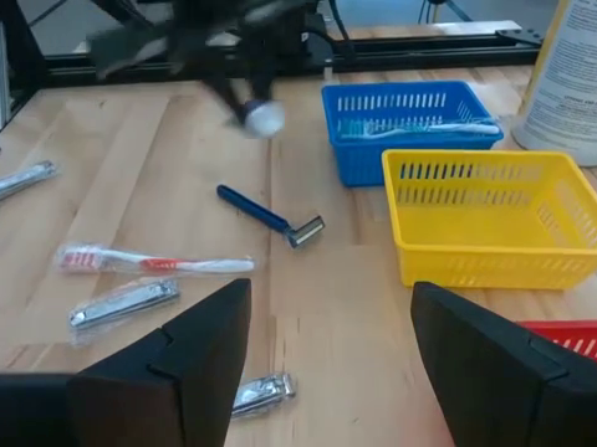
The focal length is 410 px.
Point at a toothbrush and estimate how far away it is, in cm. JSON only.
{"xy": [82, 258], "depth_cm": 33.0}
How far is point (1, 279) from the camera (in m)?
0.323
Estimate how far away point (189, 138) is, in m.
0.466
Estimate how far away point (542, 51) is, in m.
0.389
